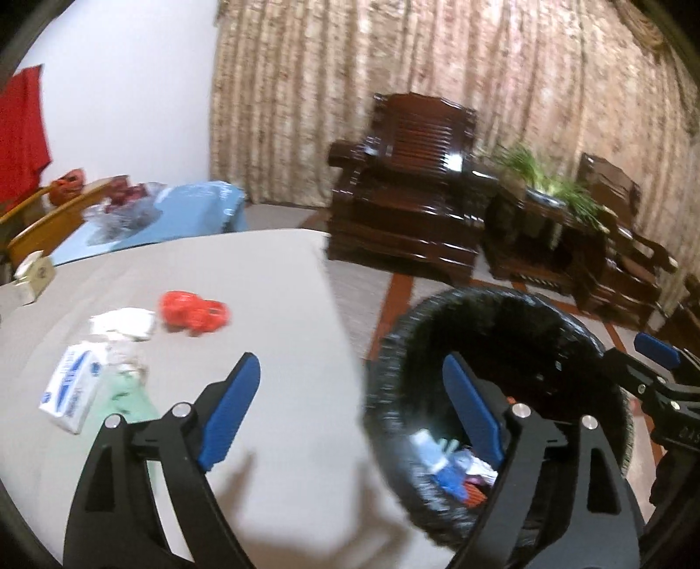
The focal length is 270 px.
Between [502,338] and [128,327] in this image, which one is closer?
[128,327]

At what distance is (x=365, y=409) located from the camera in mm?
225

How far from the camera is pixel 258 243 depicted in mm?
480

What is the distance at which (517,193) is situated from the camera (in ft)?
4.26

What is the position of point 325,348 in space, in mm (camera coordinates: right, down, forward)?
(-29, 66, 288)

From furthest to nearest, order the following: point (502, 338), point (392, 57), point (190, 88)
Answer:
point (190, 88) > point (392, 57) > point (502, 338)

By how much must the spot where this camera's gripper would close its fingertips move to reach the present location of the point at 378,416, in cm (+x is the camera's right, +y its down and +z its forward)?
(2.1, 6.6, 6.3)

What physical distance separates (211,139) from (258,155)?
0.57 metres

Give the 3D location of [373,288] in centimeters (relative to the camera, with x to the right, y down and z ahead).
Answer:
(9.8, 0.4, 126.7)

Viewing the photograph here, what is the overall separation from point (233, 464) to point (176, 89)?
8.187 ft

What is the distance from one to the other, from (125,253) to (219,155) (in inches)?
85.67

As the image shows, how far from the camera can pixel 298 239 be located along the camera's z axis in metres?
0.50

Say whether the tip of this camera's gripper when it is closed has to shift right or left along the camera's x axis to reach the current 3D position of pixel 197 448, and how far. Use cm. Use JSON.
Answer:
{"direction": "left", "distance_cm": 4.4}

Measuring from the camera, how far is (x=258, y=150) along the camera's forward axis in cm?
201.2

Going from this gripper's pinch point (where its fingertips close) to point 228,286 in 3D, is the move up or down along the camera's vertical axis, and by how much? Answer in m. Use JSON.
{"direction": "up", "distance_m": 0.037}

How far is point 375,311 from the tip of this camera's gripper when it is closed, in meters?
1.01

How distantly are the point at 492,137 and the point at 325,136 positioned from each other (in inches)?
49.72

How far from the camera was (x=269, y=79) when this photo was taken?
1653mm

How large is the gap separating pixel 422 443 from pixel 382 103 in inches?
73.01

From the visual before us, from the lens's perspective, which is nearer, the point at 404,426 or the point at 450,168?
the point at 404,426

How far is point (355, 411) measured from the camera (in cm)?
22.6

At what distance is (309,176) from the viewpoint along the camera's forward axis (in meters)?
2.09

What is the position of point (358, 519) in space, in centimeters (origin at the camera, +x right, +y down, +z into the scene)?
(0.4, 16.8, 14.2)

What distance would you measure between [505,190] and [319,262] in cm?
146.9

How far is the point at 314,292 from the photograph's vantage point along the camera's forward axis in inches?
14.62

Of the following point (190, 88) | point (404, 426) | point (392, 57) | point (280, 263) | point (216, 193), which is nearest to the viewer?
point (404, 426)

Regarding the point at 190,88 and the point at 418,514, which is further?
the point at 190,88
